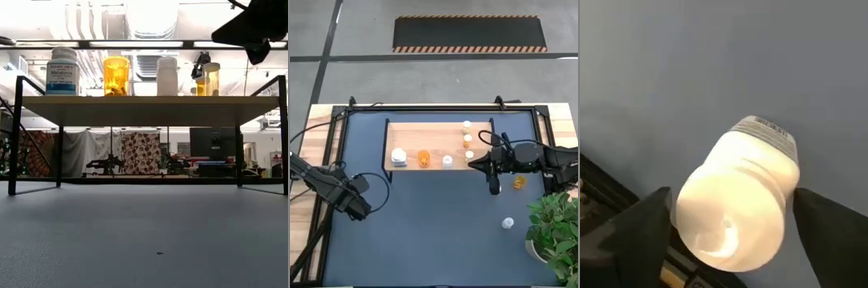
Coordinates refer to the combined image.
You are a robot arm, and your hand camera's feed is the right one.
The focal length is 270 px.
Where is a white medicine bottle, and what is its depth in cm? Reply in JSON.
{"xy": [737, 206], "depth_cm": 8.2}
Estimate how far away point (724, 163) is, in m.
0.087
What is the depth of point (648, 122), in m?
0.174
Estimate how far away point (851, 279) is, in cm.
7.0
